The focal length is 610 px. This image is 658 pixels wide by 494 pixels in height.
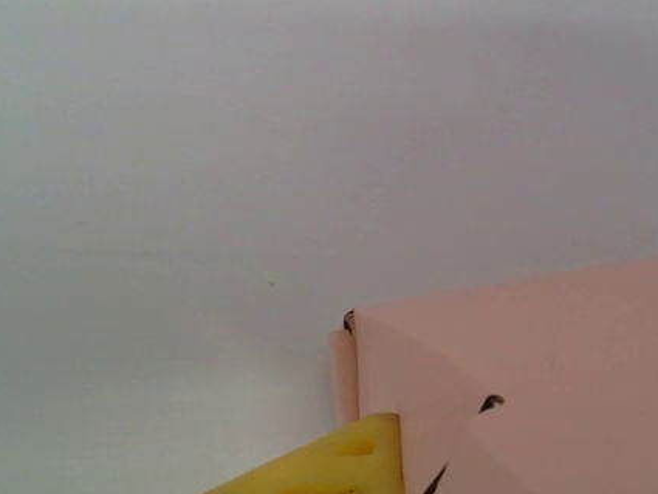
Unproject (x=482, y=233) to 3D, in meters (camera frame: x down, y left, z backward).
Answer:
(-0.005, -0.054, -0.207)

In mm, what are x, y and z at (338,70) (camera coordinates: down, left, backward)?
(-65, -4, -222)

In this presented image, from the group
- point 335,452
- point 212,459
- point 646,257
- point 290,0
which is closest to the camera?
point 335,452

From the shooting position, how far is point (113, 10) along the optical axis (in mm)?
223

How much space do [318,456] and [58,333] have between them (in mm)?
136

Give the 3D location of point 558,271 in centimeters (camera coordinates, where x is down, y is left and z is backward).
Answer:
(0.9, -7.9, -20.3)

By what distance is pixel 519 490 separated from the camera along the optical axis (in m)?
0.070

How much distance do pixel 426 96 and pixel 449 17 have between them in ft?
0.125

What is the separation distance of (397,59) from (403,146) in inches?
1.43

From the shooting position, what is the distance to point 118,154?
0.679 feet

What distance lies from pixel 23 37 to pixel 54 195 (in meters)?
0.061

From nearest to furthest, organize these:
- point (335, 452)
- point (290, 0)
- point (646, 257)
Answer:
point (335, 452) < point (646, 257) < point (290, 0)

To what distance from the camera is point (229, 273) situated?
7.79 inches

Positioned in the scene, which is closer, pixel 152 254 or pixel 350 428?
pixel 350 428

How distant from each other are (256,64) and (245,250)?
70 millimetres

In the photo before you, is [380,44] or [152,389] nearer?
[152,389]

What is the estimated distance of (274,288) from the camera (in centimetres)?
19.7

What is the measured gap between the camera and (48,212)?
20.0cm

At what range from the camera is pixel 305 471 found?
0.075 m

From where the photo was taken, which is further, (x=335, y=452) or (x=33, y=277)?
(x=33, y=277)

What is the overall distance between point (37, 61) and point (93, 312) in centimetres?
9.1

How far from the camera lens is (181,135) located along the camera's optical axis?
0.691ft

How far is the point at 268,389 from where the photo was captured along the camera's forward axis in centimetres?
18.8
